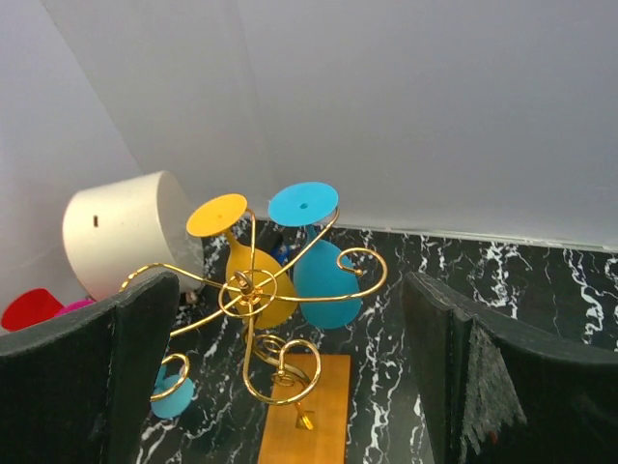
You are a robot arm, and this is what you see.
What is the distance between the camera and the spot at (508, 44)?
54.8 centimeters

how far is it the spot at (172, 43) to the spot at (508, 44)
59.6 centimeters

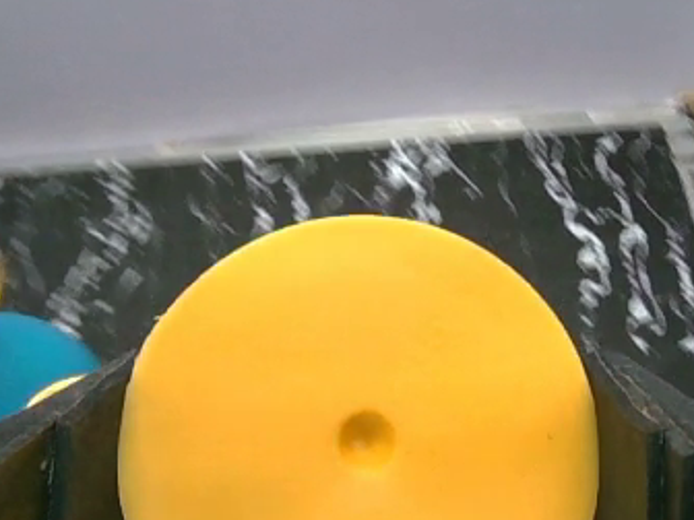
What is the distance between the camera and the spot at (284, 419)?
12.1 centimeters

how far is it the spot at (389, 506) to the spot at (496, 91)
67.8 centimeters

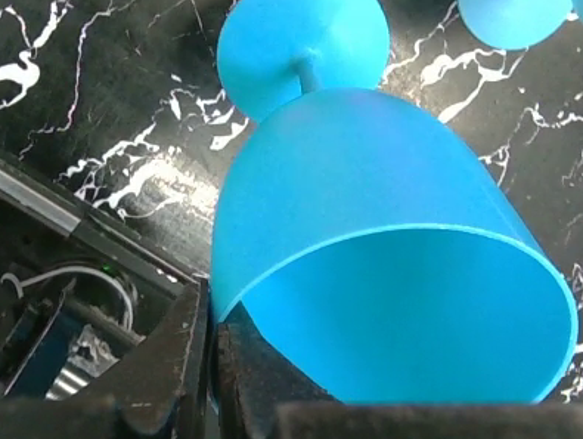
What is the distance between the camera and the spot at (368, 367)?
16.5 centimeters

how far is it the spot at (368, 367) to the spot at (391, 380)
0.8 centimeters

